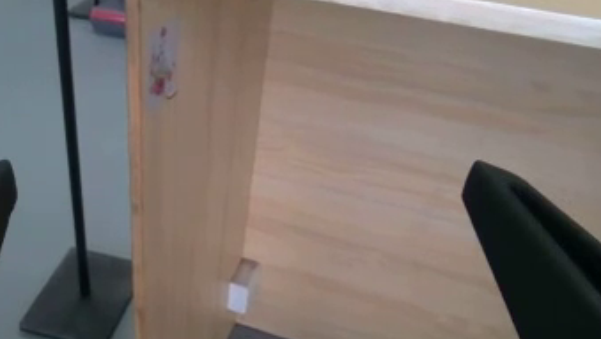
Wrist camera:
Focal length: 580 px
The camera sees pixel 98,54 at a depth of 2.418 meters.
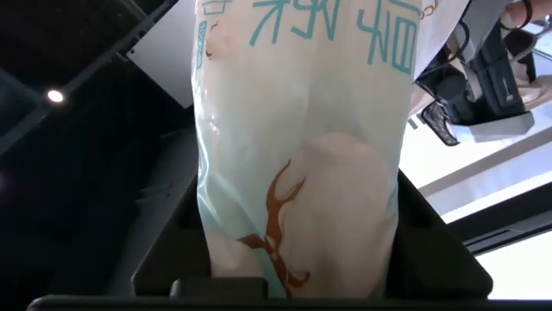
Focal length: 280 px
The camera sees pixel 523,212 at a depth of 0.247 meters.
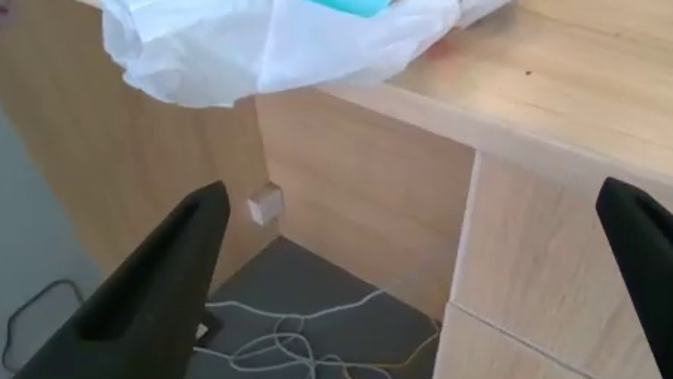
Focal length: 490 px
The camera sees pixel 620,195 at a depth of 0.113 meters.
